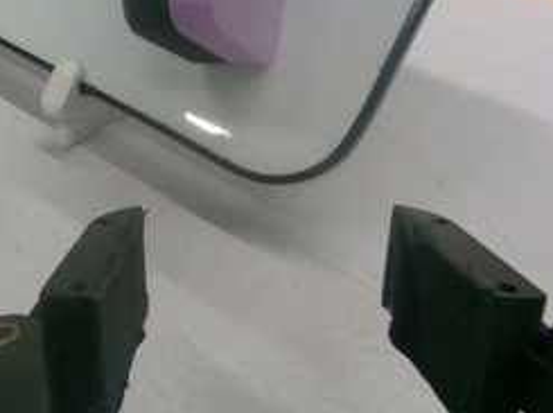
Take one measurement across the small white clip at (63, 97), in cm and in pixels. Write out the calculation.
Actual size ≈ 2.9 cm
Endpoints: (47, 79), (93, 131)
Size in pixels = √((93 − 47)² + (131 − 79)²) = 69 px
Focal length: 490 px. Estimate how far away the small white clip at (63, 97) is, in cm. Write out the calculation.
Depth = focal length × actual size / size in pixels = 490 × 2.9 / 69 = 20.6 cm
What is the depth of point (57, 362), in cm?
7.2
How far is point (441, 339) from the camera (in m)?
0.082
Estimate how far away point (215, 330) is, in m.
0.159
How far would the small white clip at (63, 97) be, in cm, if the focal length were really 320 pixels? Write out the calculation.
Depth = focal length × actual size / size in pixels = 320 × 2.9 / 69 = 13.4 cm
